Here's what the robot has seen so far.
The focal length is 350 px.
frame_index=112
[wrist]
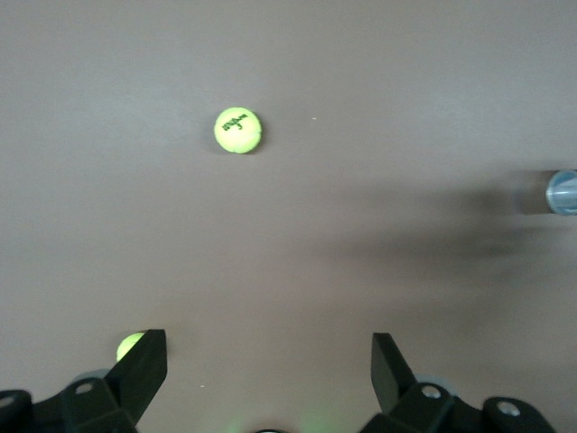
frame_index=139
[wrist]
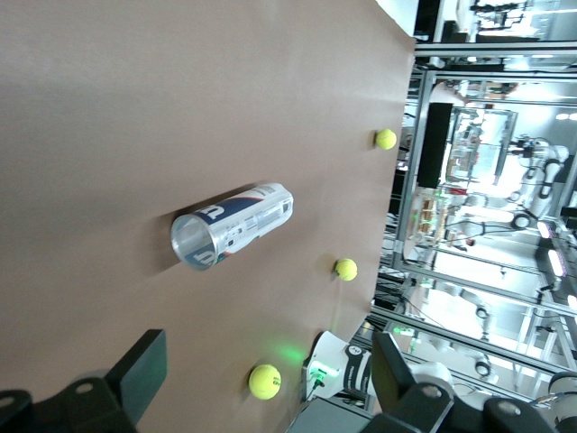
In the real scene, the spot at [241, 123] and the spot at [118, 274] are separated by 11.0 inches, point to point.
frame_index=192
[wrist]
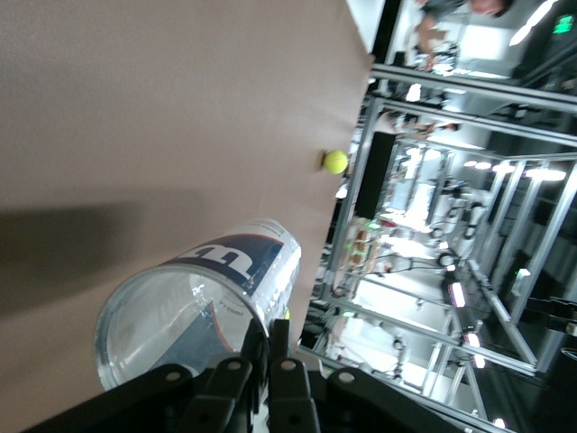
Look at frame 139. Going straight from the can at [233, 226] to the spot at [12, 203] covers 9.2 inches.
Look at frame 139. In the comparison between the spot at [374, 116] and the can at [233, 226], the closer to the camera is the can at [233, 226].
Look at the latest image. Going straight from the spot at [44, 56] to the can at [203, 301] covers 7.2 inches.
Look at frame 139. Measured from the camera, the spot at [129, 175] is 15.0 inches away.
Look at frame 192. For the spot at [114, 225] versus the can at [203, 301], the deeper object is the spot at [114, 225].
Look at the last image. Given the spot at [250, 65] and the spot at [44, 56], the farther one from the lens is the spot at [250, 65].
